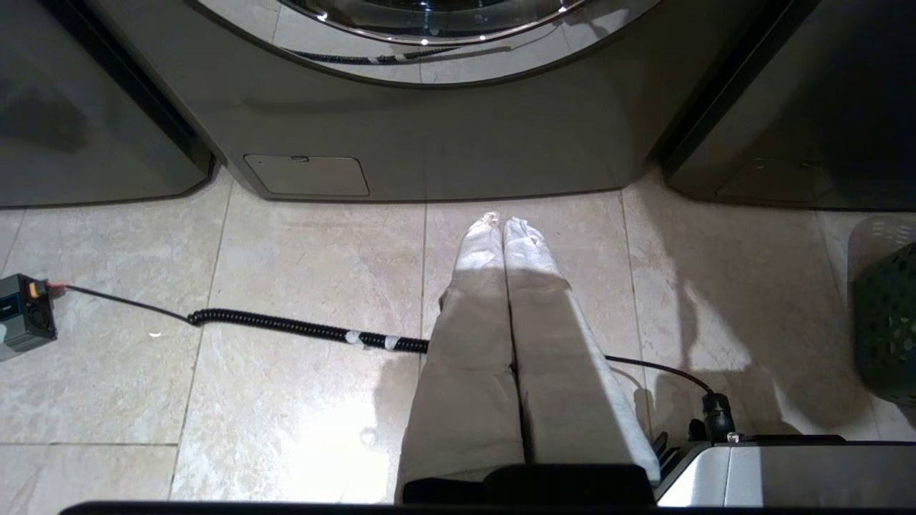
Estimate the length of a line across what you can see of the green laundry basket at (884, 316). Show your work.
Physical size ≈ 19.9 cm
Edge pixels: (884, 258), (884, 398)
Size in pixels = 398 - 258 = 140 px
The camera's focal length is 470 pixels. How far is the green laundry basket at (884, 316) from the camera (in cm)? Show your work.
Distance = focal length * physical size / size in pixels = 470 * 19.9 / 140 = 66.8 cm
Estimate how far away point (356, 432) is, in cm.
65.4
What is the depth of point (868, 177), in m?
0.68
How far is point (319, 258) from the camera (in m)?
0.74
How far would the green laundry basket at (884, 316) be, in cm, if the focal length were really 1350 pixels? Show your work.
Distance = focal length * physical size / size in pixels = 1350 * 19.9 / 140 = 191.9 cm
